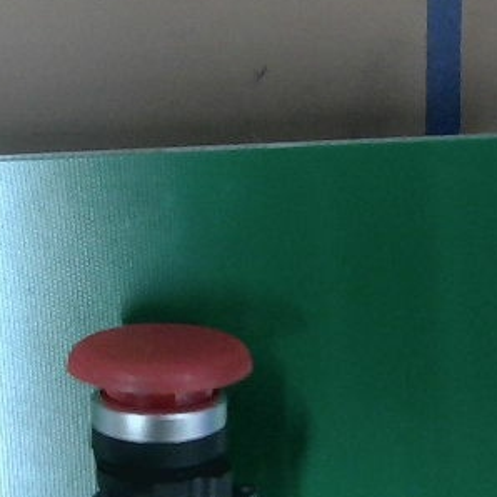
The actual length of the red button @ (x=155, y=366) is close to 0.039 m.
